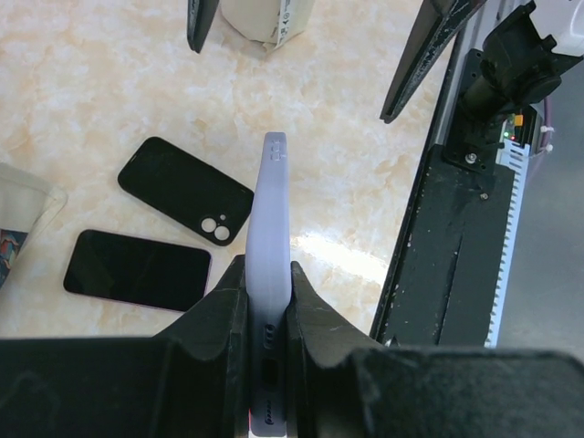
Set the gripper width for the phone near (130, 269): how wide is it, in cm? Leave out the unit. 6.8
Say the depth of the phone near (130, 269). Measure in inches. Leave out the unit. 16.5
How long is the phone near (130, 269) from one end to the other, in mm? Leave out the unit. 147
